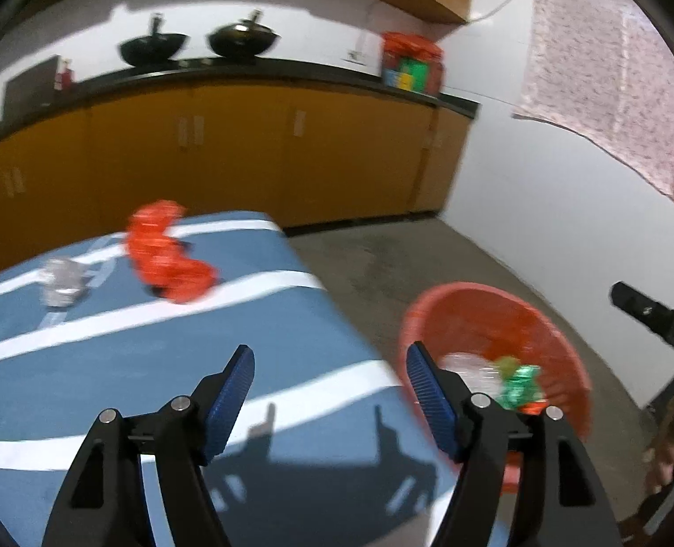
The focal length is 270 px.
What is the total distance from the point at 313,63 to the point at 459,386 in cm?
172.0

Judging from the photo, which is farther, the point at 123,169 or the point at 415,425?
the point at 123,169

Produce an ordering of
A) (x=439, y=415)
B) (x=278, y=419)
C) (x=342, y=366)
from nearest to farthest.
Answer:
1. (x=439, y=415)
2. (x=278, y=419)
3. (x=342, y=366)

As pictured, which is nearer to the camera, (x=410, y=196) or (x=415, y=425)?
(x=415, y=425)

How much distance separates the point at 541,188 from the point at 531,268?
1.514 feet

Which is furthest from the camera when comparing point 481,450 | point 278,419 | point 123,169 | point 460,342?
point 123,169

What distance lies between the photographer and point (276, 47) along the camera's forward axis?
107.9 cm

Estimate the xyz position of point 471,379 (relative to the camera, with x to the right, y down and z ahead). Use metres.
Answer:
(0.145, 0.113, 0.251)

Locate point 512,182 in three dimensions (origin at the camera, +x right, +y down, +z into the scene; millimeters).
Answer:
(1008, -521, 1264)

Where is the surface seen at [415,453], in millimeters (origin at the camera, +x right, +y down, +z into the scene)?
(57, 129, 159)

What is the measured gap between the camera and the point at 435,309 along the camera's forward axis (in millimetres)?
321

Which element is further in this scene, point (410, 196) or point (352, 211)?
point (410, 196)

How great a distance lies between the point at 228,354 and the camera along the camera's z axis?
0.20m

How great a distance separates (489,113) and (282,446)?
1.80 metres

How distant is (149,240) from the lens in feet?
0.74

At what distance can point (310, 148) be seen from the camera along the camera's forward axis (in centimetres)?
103.0

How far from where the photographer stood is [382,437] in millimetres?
168

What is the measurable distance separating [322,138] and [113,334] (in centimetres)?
104.9

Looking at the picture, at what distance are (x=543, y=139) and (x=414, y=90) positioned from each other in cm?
85.3

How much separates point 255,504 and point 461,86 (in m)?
2.01

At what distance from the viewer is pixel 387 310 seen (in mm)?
1011

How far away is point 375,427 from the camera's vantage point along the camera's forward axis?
0.17m

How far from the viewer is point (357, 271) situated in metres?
1.16
